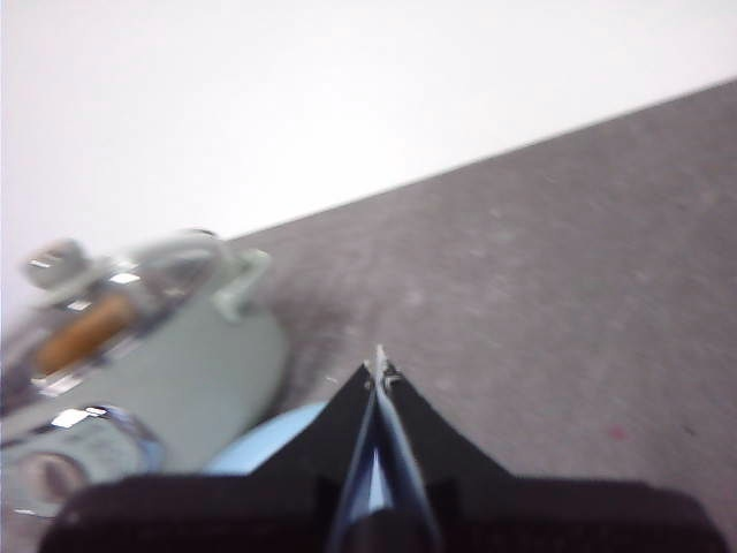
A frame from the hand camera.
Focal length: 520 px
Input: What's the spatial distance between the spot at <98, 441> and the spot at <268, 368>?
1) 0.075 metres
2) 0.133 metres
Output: 2) 0.133 metres
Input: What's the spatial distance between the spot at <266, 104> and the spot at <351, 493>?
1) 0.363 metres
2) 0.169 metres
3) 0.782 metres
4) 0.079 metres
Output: 3) 0.782 metres
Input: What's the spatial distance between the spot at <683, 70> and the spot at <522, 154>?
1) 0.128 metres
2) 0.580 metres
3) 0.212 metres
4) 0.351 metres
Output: 3) 0.212 metres
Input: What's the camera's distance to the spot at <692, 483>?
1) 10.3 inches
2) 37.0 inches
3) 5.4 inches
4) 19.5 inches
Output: 1) 10.3 inches
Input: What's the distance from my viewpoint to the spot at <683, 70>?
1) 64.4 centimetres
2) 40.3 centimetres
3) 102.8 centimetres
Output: 1) 64.4 centimetres
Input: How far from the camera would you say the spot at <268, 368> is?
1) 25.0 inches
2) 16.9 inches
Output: 2) 16.9 inches
